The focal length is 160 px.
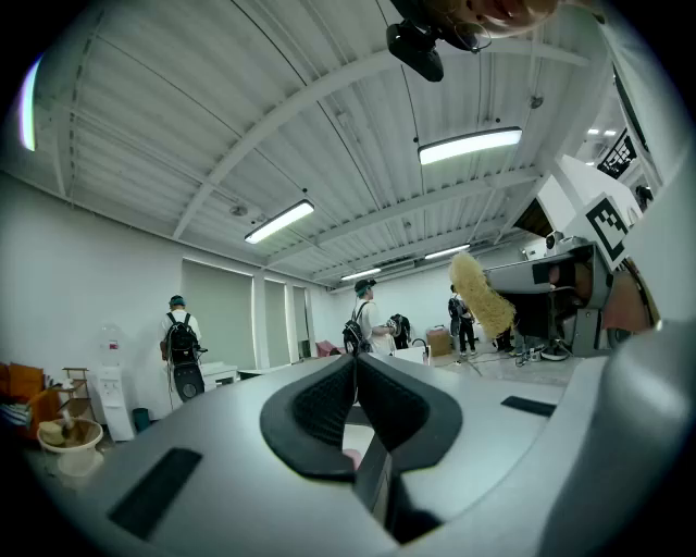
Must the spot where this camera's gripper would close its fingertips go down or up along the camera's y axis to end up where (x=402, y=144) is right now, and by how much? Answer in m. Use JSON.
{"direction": "up", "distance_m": 1.438}

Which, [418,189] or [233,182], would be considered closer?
[233,182]

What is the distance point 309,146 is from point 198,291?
2789mm

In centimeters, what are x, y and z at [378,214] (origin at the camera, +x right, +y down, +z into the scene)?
(45.8, -96.3, 249.0)

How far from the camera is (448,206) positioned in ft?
8.463

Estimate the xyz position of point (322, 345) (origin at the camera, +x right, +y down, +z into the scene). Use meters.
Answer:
(-0.828, 2.101, 4.658)

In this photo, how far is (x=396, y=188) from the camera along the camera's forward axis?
207.4 centimetres

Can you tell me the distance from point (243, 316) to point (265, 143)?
3.047m

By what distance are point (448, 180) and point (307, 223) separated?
225.5cm

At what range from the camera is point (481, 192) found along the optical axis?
1905 millimetres

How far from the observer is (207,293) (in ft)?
7.659

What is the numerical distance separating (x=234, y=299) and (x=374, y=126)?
3.536 metres

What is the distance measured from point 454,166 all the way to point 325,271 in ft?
12.820

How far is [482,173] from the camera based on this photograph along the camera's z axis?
5.831 feet

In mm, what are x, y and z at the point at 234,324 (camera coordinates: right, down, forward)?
(-2226, 950, 2707)

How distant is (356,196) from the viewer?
213.4cm

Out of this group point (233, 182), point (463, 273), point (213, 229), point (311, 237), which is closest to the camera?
point (463, 273)

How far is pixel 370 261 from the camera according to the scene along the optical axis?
4.284 metres

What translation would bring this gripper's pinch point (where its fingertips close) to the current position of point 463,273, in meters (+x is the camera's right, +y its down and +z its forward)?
(0.108, -0.055, 0.038)

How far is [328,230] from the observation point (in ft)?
9.314

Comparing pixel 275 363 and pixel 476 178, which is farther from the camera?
pixel 275 363

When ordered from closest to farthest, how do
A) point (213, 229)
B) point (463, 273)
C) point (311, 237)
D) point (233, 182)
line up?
point (463, 273)
point (233, 182)
point (213, 229)
point (311, 237)

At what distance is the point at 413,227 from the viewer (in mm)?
3221

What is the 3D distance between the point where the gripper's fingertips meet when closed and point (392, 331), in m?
1.670

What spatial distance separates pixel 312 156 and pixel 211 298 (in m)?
2.817

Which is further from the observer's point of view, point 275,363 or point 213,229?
point 275,363

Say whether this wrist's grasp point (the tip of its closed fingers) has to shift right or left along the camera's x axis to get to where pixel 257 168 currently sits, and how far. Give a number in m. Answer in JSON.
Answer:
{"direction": "left", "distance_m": 0.985}
